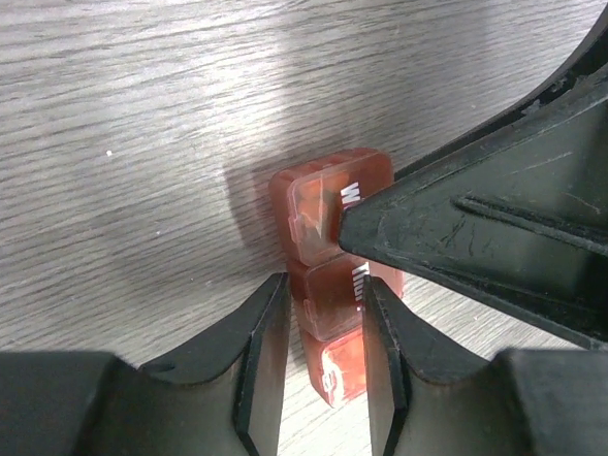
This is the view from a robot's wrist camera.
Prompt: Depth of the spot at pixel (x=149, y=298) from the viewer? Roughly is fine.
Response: 14 centimetres

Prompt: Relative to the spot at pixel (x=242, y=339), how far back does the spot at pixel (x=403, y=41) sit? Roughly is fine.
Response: 7 centimetres

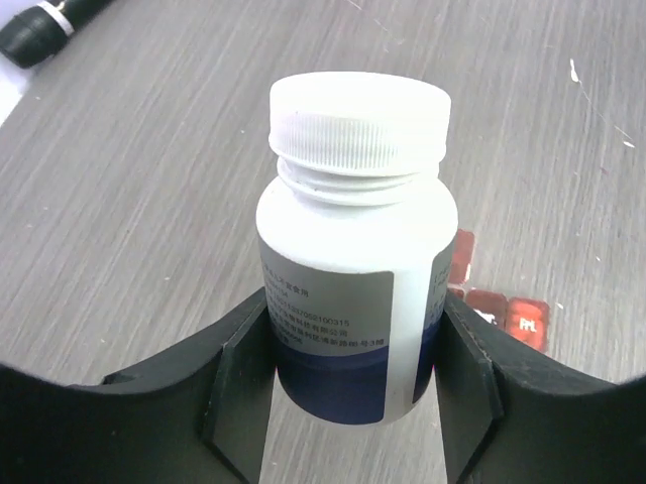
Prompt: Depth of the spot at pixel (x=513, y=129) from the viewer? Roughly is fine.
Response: 37 centimetres

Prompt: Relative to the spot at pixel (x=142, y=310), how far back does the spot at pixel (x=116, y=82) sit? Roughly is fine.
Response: 11 centimetres

